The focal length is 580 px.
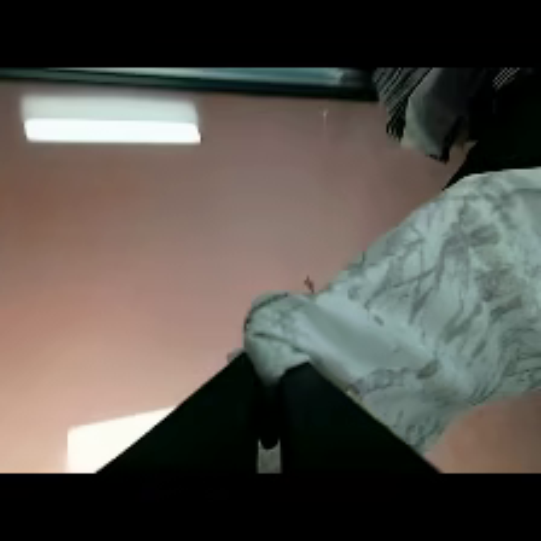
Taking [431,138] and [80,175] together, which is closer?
[80,175]

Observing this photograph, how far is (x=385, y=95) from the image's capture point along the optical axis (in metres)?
1.26

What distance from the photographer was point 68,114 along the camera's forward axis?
3.090ft

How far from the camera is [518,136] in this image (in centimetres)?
94.1

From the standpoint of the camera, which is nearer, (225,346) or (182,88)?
(225,346)

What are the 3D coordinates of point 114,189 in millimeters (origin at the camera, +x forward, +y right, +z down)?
(875, -207, -136)

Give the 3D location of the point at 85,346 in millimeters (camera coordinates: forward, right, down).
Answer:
(684, -196, 79)

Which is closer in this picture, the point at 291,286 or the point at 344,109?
the point at 291,286

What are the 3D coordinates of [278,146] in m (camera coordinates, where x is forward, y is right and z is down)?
(1.066, 0.049, -0.246)

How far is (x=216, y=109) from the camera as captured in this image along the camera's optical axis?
1072 mm

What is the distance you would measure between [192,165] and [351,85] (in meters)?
0.50

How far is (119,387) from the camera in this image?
0.67 m

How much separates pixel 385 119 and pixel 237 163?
0.41 m

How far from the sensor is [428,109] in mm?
1160

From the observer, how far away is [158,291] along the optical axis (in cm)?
78.5

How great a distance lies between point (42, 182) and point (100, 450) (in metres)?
0.41

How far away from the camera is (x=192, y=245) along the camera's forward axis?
2.801 feet

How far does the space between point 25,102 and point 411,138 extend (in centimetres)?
75.1

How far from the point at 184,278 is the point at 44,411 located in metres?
0.27

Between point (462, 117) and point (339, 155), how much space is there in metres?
0.28

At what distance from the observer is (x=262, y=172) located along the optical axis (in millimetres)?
1006
